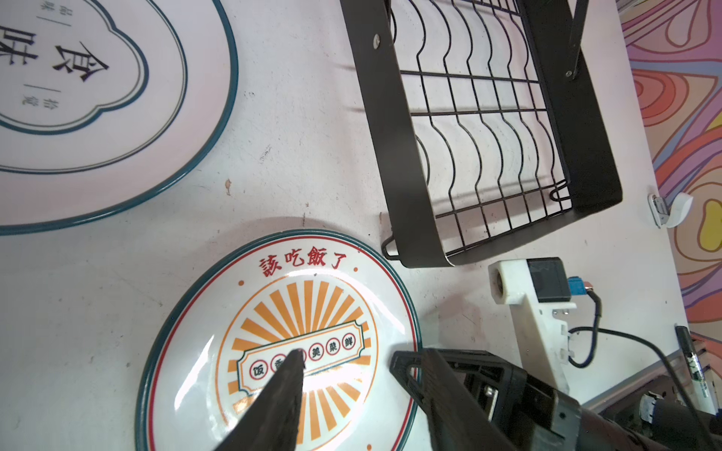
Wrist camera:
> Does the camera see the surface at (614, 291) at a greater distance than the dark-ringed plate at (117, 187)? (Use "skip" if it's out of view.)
Yes.
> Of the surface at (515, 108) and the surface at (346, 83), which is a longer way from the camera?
The surface at (515, 108).
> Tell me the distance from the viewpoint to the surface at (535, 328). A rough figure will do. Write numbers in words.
One hundred eighty millimetres.
